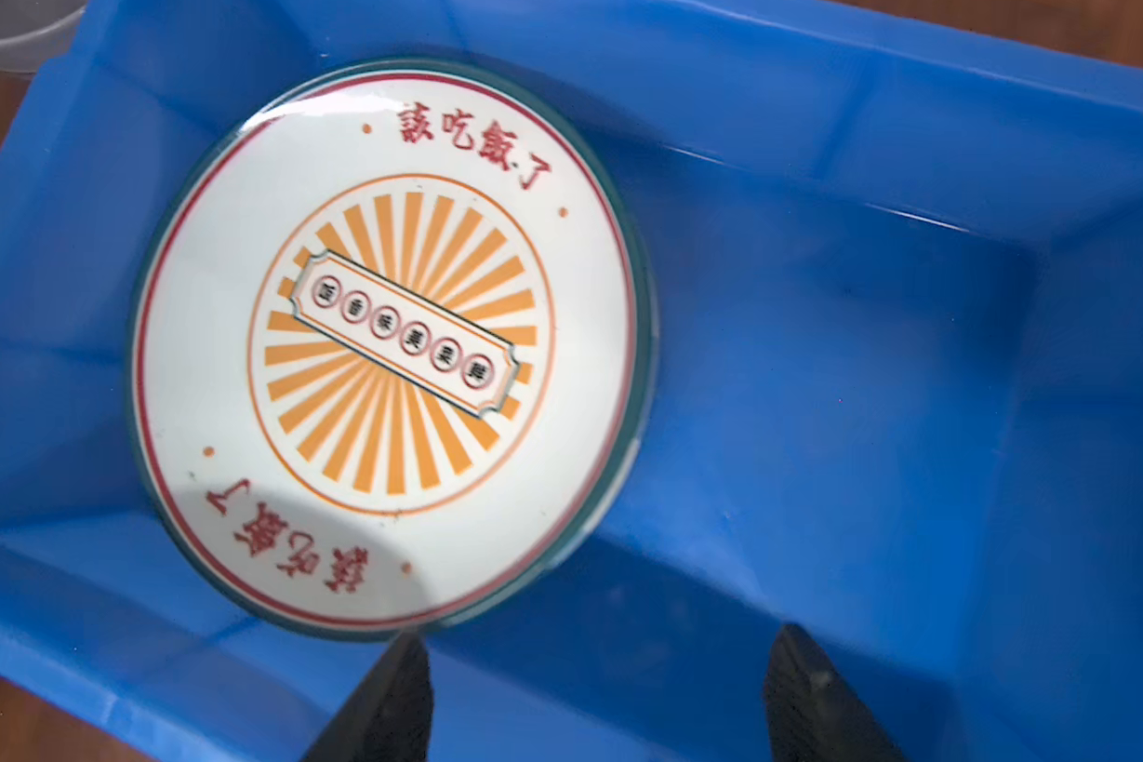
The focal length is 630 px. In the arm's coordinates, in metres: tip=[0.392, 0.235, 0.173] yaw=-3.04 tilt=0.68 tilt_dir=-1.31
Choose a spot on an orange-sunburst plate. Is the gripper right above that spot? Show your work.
Orange-sunburst plate: at (398, 340)
Going straight down, the gripper lands at: (641, 524)
Gap right in the image ≈ -0.092 m
Gap up in the image ≈ 0.068 m
Image right, in the arm's axes = (cos(yaw), sin(yaw)) = (cos(-3.04), sin(-3.04)) = (-0.995, -0.101)
Image up, in the arm's axes = (-sin(yaw), cos(yaw)) = (0.101, -0.995)
Move = gap right * image right + gap up * image up = -0.092 * (-0.995, -0.101) + 0.068 * (0.101, -0.995) = (0.098, -0.058) m
Goal = tip + move = (0.392, 0.235) + (0.098, -0.058) = (0.490, 0.177) m
Distance to move = sqrt(0.098^2 + (-0.058)^2) = 0.114 m
Lined up (within 0.02 m)? 0.114 >= 0.02, so no
